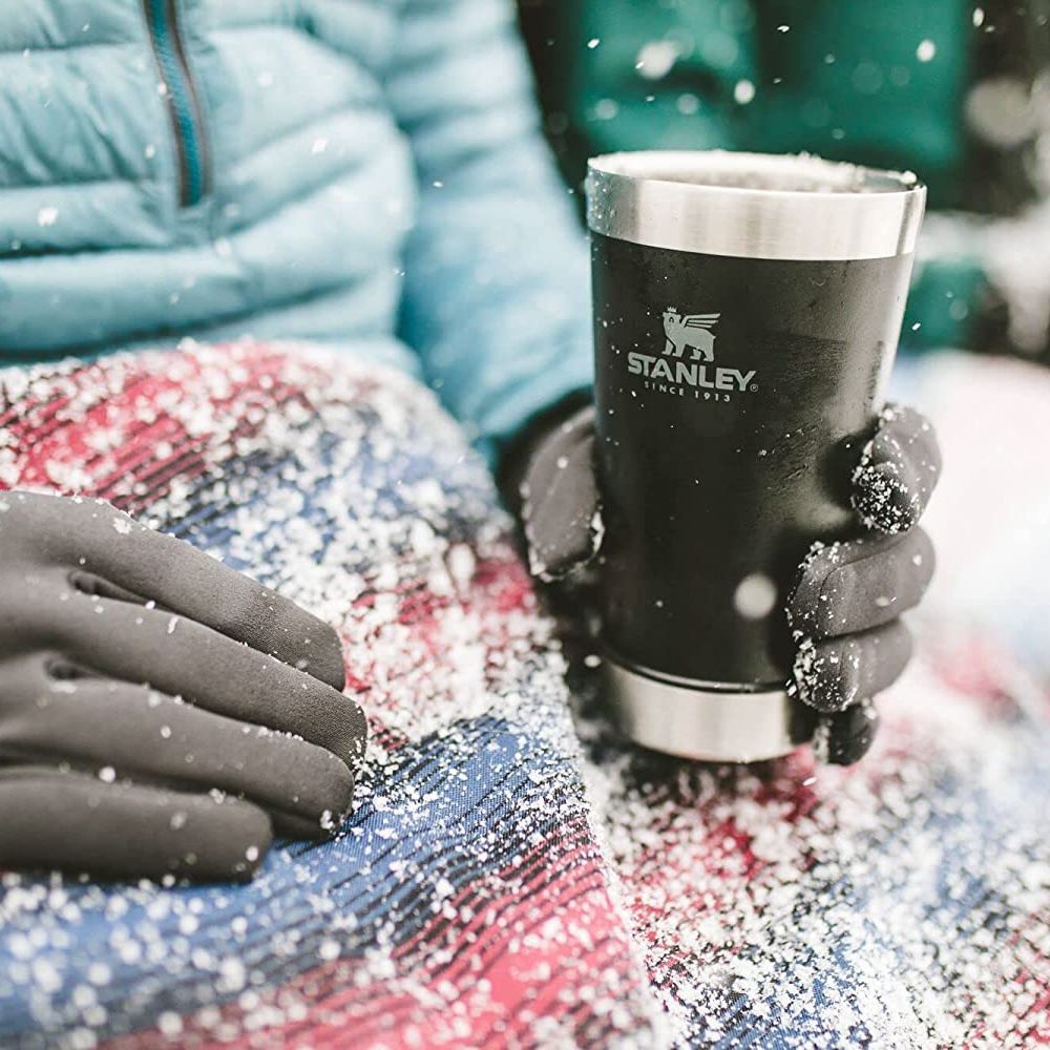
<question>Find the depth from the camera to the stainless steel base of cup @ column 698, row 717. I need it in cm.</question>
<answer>43.0</answer>
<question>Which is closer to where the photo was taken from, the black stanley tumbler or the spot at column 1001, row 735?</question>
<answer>black stanley tumbler</answer>
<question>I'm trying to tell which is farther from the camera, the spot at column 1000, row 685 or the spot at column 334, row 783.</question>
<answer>spot at column 1000, row 685</answer>
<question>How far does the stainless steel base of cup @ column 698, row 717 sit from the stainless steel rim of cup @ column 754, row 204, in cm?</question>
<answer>14.8</answer>
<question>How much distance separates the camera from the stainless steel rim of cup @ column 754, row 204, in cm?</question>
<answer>36.4</answer>
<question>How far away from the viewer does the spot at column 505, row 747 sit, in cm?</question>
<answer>41.8</answer>
